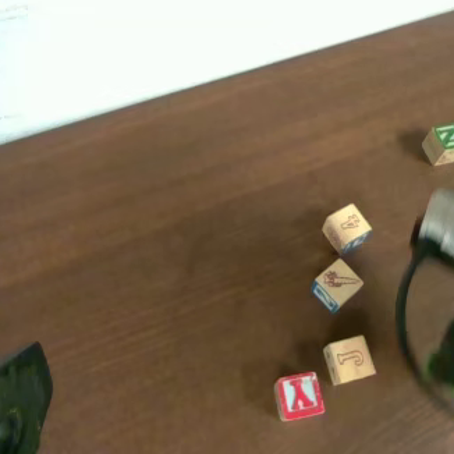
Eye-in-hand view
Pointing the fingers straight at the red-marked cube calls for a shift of 1.9 cm right and 20.7 cm down.
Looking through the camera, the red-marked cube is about 33.8 cm away.
